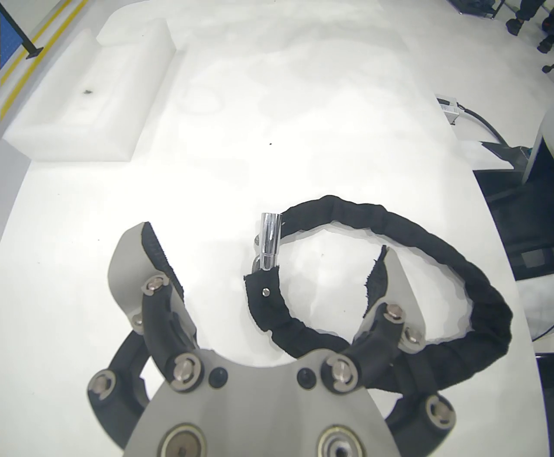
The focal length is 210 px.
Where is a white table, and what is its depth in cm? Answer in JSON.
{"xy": [303, 108], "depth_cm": 28.6}
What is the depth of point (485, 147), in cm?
59.0
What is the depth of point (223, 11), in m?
0.394
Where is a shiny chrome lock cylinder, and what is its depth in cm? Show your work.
Location: (271, 241)
Opposite edges: (264, 270), (270, 213)
Size in pixels = √((270 − 264)² + (270 − 213)²) = 57 px
Real size ≈ 4.9 cm
Depth = focal length × real size / size in pixels = 210 × 4.9 / 57 = 18.1 cm
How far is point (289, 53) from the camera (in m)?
0.331
